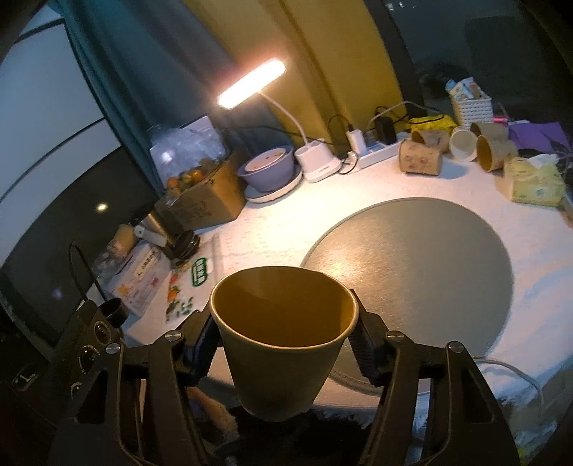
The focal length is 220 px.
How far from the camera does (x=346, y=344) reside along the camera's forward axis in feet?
0.721

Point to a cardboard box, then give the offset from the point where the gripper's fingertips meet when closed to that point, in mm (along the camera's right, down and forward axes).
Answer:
(205,200), offset (-205, -123, 413)

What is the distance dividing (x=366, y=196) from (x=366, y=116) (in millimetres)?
243

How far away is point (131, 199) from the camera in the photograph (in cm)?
56.3

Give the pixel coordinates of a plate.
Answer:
[275, 194]

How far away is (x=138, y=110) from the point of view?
54.3 cm

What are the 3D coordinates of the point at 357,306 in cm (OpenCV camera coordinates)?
(3.3, 3.3, 9.2)

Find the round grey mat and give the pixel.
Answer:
(422, 262)

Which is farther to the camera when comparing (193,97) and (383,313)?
(193,97)

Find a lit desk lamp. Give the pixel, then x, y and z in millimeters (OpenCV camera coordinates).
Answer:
(251, 84), at (-63, -295, 360)

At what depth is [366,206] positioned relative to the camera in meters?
0.390

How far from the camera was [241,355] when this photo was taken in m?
0.075

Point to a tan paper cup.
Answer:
(283, 343)

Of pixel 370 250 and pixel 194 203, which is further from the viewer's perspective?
pixel 194 203

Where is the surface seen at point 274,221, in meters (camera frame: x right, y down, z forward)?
(-0.020, -0.028, 0.489)

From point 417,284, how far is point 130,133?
2.719 feet

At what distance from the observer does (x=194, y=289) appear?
42.6cm

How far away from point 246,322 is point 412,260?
0.773ft

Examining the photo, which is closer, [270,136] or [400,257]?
[400,257]

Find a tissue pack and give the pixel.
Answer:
(534, 179)

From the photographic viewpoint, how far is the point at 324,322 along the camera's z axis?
115 mm

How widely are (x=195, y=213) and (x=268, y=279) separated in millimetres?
525

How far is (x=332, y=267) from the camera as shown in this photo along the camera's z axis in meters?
0.317
